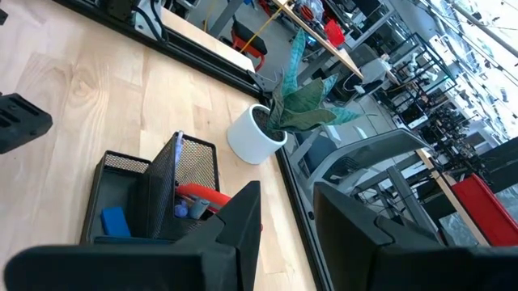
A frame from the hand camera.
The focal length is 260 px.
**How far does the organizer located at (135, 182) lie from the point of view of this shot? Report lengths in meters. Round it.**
The camera is 0.32 meters from the organizer located at (135, 182).

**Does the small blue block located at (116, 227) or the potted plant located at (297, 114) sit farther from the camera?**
I think the potted plant.

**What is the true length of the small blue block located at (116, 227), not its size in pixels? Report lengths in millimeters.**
My estimate is 32 millimeters.

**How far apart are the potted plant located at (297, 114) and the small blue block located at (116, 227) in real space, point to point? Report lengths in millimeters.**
About 284 millimeters apart.

